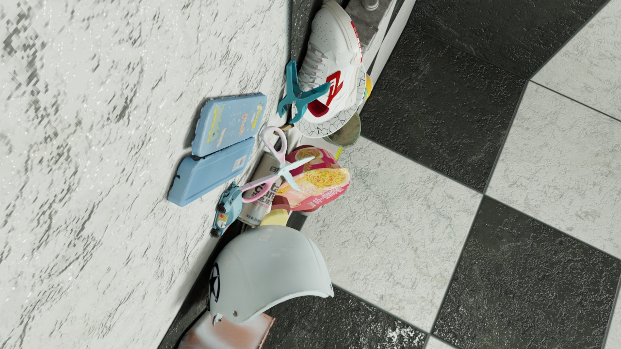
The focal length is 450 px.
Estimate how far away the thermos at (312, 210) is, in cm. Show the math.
Edge pixels: (304, 145), (307, 215)
Actual size parallel to the image plane ≈ 18.8 cm
Size in pixels = √((307 - 304)² + (215 - 145)²) = 70 px
Depth = focal length · actual size / size in pixels = 450 · 18.8 / 70 = 120.9 cm
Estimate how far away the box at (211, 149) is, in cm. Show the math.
Edge pixels: (229, 96), (184, 206)
Actual size parallel to the image plane ≈ 14.9 cm
Size in pixels = √((229 - 184)² + (206 - 96)²) = 119 px
Depth = focal length · actual size / size in pixels = 450 · 14.9 / 119 = 56.3 cm
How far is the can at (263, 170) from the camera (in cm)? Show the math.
Edge pixels: (275, 158), (243, 223)
Actual size parallel to the image plane ≈ 13.4 cm
Size in pixels = √((275 - 243)² + (223 - 158)²) = 72 px
Depth = focal length · actual size / size in pixels = 450 · 13.4 / 72 = 83.8 cm
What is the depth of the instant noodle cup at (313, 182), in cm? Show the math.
Edge pixels: (279, 186), (348, 186)
Actual size parallel to the image plane ≈ 15.8 cm
Size in pixels = 348 - 279 = 69 px
Depth = focal length · actual size / size in pixels = 450 · 15.8 / 69 = 103.0 cm
